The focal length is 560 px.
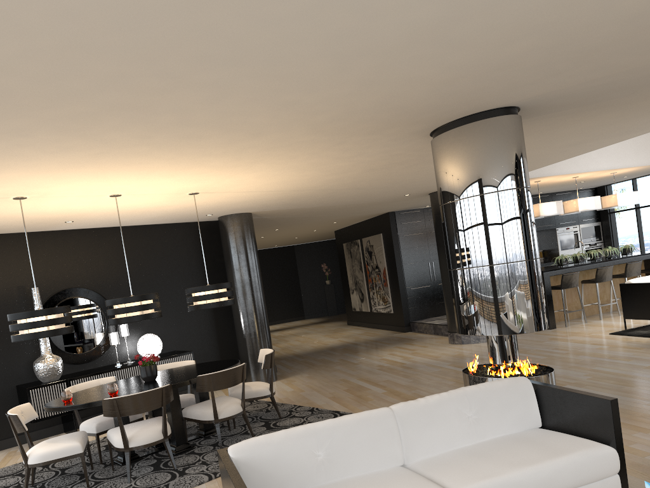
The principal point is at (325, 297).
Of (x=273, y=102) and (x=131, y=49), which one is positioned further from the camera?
(x=273, y=102)

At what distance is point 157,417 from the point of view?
5594 millimetres

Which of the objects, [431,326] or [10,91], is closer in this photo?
[10,91]

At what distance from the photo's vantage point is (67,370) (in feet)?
25.2

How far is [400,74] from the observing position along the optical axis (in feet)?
11.0

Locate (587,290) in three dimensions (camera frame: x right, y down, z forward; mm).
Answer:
(5183, -152, 11064)

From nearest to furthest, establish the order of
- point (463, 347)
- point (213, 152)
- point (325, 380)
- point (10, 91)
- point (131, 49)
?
1. point (131, 49)
2. point (10, 91)
3. point (213, 152)
4. point (325, 380)
5. point (463, 347)

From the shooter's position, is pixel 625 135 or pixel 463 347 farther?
pixel 463 347

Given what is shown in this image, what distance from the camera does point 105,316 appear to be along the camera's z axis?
26.3 feet

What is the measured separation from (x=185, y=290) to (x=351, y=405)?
2377 mm

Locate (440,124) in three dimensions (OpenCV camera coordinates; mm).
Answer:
(991, -1482, 4792)

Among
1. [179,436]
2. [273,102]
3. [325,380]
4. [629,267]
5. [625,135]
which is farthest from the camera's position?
[629,267]

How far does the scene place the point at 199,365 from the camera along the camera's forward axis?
6.57 meters

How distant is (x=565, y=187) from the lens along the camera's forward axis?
1310cm

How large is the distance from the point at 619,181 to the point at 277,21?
13.4 metres

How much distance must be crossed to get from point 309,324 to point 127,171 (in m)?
13.6

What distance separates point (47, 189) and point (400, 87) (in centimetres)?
333

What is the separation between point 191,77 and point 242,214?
19.5 ft

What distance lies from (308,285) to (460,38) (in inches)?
691

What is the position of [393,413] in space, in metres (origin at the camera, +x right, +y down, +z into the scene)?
(0.40, 0.67, 3.25)

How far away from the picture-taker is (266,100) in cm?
346

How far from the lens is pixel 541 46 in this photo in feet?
10.6

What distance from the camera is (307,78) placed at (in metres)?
3.18
